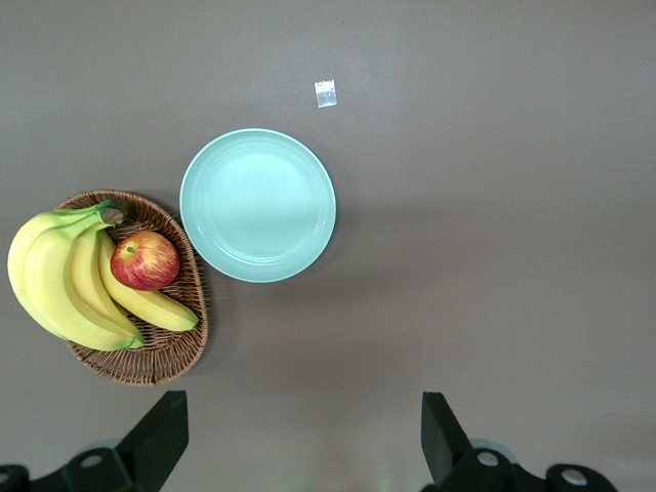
**If a caption for this image read 'the small pale scrap at (326, 96) is on the right, the apple at (145, 261) is on the left', would the caption contain an error?**
no

**Would moving the apple at (145, 261) leftward in the camera view bring it horizontally closer to the small pale scrap at (326, 96)?**
no

**Suppose you tipped the photo onto its side so its top edge faced right. Which of the small pale scrap at (326, 96) or the apple at (145, 261) would sit nearer the left edge?**
the apple

